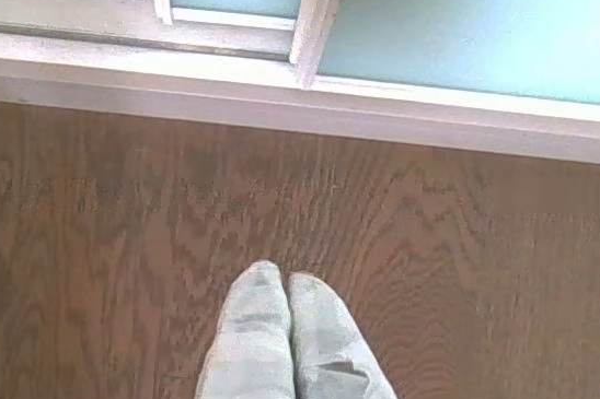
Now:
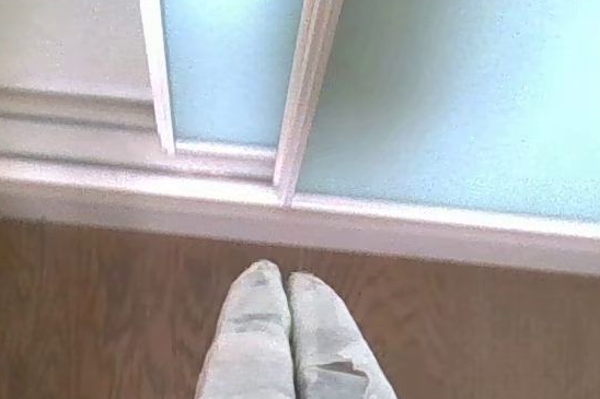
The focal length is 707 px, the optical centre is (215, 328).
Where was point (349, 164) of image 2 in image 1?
[384, 41]
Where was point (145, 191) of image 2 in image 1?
[138, 71]
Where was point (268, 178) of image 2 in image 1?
[284, 57]
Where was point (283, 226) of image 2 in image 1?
[299, 112]
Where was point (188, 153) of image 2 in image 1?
[189, 24]
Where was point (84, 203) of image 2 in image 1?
[68, 84]
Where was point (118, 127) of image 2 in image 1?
out of view
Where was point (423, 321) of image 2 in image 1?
[456, 223]
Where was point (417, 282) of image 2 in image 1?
[452, 176]
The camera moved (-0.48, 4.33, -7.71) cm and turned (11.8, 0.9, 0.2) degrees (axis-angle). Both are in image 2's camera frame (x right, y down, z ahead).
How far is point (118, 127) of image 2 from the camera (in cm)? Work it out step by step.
Same point in image 1: out of view, so can't triangulate
Depth by eye ≈ 67.5 cm
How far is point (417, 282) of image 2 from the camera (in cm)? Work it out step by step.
Same point in image 1: (452, 176)
Lens distortion: small
Without the rotation = (452, 176) rotated by (-11.8, -0.9, -0.2) degrees = (434, 323)
Shift in y = 323 - 282 = 41 px
Pixels from centre = 323 - 328 = -5 px
Depth = (focal length × move down - pixels from centre × move ahead) / shift = (707 × 4.33 - (-5) × (-7.71)) / 41 = (3061.31 - 38.55) / 41 = 3022.76 / 41 = 73.7 cm
